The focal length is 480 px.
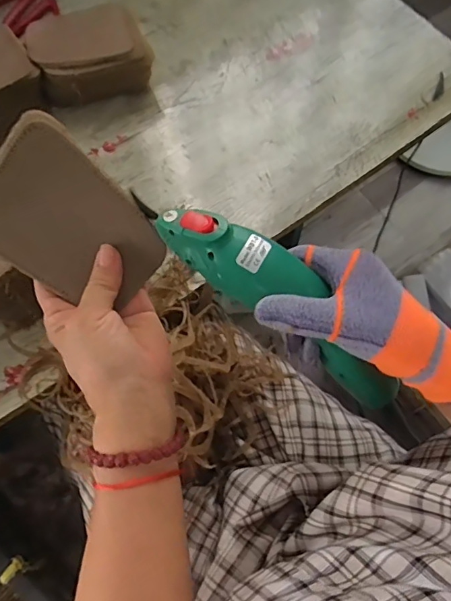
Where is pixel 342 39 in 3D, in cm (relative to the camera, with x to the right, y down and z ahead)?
(16.2, -35.8, 66.7)

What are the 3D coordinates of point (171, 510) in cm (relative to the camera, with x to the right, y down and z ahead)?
(-3.6, 14.0, 31.1)

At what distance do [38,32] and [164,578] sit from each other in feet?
1.98

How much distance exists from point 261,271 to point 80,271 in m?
0.13

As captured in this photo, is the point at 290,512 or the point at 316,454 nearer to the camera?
the point at 290,512

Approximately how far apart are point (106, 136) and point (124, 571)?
49.6 centimetres

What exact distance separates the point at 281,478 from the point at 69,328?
23.1 cm

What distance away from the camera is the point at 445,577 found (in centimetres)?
21.4

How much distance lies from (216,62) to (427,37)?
293mm

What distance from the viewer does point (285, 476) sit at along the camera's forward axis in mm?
417

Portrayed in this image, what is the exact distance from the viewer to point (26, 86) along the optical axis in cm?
57.5

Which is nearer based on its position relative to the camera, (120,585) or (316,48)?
(120,585)

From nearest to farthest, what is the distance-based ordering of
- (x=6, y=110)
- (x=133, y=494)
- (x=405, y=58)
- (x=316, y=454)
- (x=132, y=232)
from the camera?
(x=133, y=494), (x=132, y=232), (x=316, y=454), (x=6, y=110), (x=405, y=58)

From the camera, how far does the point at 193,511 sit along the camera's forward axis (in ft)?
1.43

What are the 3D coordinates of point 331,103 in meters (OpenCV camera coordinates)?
(0.138, -0.254, 0.623)

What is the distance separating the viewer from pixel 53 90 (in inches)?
23.76

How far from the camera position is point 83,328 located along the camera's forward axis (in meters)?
0.31

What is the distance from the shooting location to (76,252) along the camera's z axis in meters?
0.34

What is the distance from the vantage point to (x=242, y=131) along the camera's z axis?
60.4cm

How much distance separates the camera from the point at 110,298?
328 millimetres

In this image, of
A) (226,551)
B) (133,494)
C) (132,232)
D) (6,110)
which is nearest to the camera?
(133,494)

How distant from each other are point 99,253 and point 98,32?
392mm

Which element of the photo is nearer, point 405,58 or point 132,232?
point 132,232
